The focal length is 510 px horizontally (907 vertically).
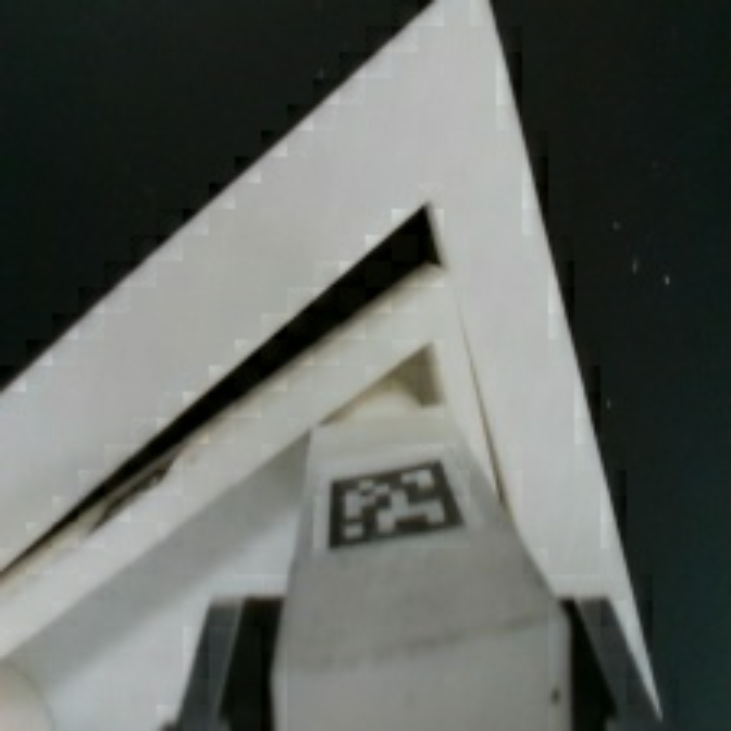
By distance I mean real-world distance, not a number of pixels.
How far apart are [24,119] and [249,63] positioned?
0.197ft

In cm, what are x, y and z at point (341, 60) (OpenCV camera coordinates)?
(-0.8, -4.3, 13.3)

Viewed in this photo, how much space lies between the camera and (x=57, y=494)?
0.120 metres

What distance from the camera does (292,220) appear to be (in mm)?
110

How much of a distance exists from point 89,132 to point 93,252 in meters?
0.018

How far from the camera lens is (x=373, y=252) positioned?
0.418 feet

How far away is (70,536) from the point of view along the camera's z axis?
4.91 inches

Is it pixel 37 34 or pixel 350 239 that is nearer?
pixel 350 239

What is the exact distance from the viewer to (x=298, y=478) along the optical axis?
142mm

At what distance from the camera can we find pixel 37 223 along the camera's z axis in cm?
13.8

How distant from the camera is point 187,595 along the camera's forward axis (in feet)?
0.483

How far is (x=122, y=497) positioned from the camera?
0.124 m

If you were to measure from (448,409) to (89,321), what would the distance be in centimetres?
8.0

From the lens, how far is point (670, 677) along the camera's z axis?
0.148 m

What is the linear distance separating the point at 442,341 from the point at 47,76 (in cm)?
10.9

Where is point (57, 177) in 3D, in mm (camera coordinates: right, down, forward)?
(-83, -27, 137)

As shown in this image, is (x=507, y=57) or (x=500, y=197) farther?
(x=507, y=57)

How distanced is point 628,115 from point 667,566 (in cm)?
7.0

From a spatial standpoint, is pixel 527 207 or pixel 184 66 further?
pixel 184 66

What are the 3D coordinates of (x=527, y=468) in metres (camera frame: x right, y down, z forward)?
(0.035, 0.014, 0.116)

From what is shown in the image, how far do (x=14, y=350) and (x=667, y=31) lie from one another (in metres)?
0.179
